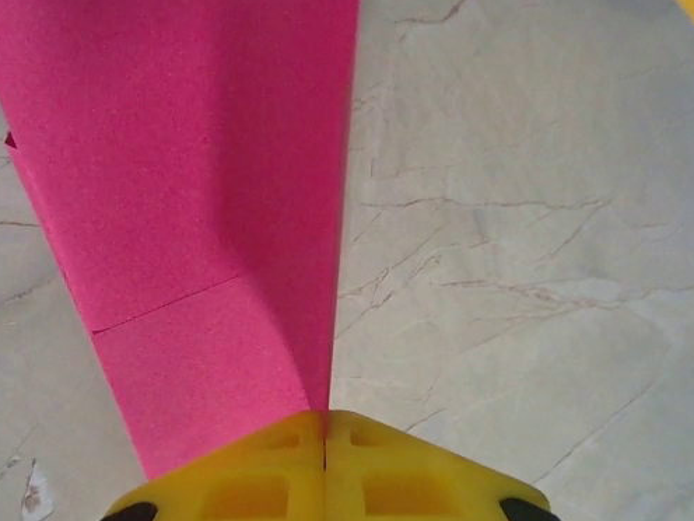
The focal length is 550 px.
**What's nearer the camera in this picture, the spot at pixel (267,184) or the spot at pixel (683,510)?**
The spot at pixel (267,184).

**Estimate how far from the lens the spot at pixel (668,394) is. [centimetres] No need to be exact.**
21 cm.

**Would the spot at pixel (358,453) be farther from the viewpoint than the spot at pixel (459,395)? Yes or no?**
No.

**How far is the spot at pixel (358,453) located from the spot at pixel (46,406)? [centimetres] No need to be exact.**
6 cm.

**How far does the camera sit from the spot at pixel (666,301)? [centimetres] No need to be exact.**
22 cm.

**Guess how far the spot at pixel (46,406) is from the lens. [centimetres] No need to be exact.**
10 cm.

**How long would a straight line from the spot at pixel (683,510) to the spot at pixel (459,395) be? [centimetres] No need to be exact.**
13 cm.

